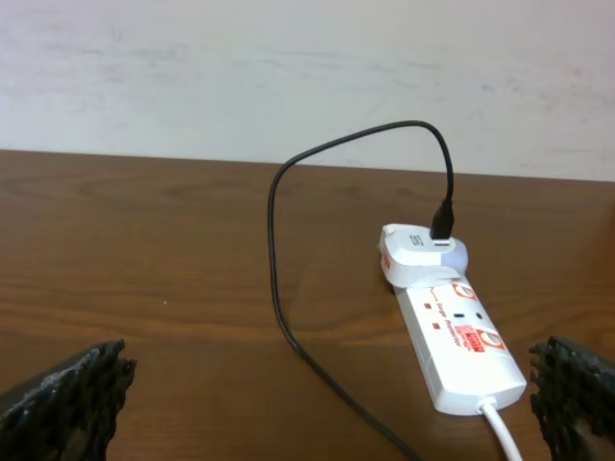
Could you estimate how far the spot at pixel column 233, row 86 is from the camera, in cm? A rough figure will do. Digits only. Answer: 56
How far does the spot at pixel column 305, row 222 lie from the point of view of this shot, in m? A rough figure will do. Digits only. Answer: 0.48
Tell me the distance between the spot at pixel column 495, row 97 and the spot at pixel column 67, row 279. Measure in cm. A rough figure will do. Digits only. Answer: 57
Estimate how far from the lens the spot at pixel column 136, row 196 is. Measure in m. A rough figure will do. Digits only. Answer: 0.52
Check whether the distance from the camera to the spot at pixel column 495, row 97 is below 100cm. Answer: yes
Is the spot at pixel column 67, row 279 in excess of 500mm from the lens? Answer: no
